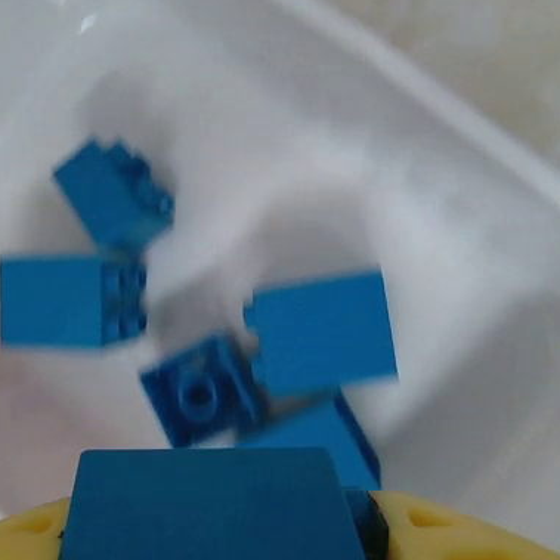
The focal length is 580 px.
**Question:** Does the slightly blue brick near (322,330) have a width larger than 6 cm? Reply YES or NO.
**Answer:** NO

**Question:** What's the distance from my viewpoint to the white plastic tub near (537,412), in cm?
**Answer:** Looks like 18.2 cm.

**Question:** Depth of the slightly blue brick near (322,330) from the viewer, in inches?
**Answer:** About 6.7 in from the camera.

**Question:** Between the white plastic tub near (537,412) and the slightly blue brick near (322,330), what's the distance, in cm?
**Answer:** Close to 7.6 cm.

